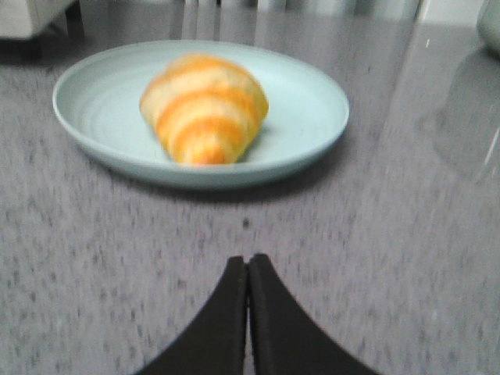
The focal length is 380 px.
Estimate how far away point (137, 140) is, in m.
0.257
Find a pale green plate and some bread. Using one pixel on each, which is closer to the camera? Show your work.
Pale green plate: at (98, 93), depth ≈ 29.0 cm
Bread: at (205, 107), depth ≈ 22.5 cm
Depths: 22.5 < 29.0
Closer to the camera: bread
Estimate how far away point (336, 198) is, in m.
0.231
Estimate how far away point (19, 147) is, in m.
0.243
